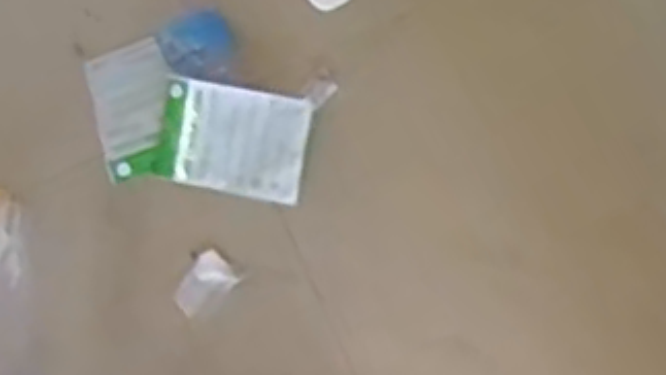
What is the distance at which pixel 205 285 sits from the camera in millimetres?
1262

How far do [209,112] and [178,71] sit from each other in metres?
0.08

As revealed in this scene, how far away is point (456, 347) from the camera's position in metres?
1.23

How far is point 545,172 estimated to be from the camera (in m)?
1.31

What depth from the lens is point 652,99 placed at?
51.46 inches

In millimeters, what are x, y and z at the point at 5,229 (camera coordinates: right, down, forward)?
(-353, 46, 1318)

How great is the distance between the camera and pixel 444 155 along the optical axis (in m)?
1.32

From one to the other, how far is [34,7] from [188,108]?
0.28 metres

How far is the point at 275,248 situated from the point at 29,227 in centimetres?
27.1

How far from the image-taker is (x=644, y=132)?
1300 millimetres

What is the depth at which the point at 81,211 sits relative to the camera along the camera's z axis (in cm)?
132.1

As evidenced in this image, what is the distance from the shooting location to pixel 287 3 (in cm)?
139.1

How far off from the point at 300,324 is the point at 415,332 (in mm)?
122

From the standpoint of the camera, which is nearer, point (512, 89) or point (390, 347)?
point (390, 347)

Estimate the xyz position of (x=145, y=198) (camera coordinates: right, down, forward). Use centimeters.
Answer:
(-20.4, 1.3, 131.5)

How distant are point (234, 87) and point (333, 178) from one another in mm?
147

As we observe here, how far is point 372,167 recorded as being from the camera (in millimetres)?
1321

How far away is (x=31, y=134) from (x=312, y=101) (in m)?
0.33

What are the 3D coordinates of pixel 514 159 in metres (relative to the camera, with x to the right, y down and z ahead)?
(0.206, -0.032, 1.318)
